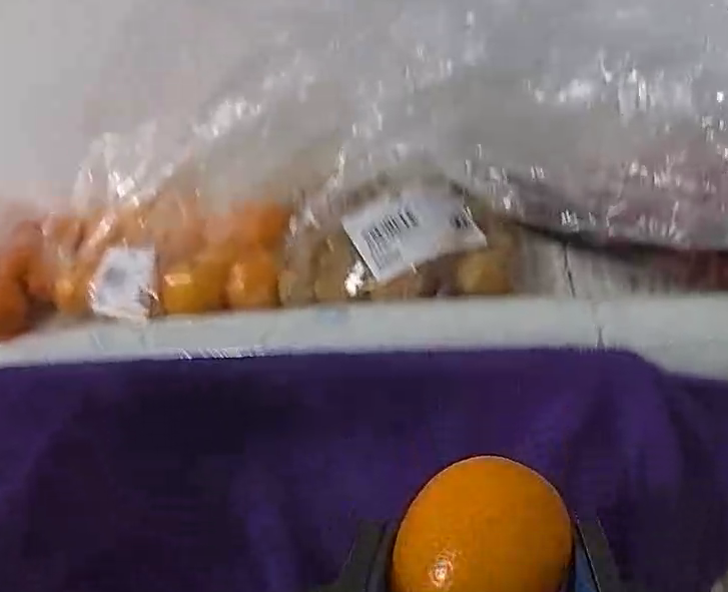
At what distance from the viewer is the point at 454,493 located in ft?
0.35

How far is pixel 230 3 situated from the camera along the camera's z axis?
1.068 ft

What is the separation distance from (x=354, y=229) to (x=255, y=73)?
0.428 feet

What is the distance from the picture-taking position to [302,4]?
0.32 m

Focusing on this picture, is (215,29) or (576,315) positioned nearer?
(576,315)

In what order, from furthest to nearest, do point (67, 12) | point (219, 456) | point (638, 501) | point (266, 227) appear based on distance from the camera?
1. point (67, 12)
2. point (266, 227)
3. point (219, 456)
4. point (638, 501)

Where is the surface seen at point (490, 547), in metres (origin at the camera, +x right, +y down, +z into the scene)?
(0.020, 0.041, 0.094)

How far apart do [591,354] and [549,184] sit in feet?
0.27

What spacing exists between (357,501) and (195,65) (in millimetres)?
271

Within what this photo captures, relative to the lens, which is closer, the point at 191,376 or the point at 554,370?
the point at 554,370

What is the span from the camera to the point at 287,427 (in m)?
0.22

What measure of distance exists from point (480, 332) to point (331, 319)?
0.193 ft

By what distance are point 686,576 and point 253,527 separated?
138 mm

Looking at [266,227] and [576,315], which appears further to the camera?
[266,227]

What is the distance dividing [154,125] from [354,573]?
1.084ft

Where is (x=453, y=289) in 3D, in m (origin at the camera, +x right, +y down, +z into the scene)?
(0.036, -0.003, 0.248)

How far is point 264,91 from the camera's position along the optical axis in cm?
33.1

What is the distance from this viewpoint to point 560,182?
23.3cm

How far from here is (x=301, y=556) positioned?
0.600ft

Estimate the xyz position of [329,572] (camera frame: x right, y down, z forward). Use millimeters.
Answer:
(-13, 83, 176)

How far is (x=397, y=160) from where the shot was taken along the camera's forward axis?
0.28 meters

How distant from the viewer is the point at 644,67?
0.26 m

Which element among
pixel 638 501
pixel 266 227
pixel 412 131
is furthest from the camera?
pixel 266 227
